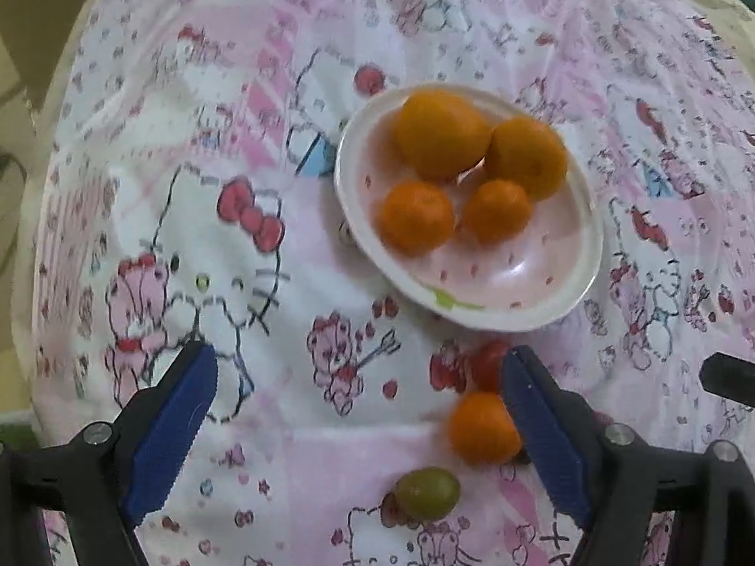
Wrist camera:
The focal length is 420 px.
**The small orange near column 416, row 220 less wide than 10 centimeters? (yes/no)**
Yes

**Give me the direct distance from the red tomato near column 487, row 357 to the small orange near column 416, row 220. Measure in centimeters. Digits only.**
8.9

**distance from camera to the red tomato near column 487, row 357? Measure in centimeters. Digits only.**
21.8

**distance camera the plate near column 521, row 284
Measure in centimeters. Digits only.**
26.5

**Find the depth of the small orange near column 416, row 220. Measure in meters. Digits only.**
0.240

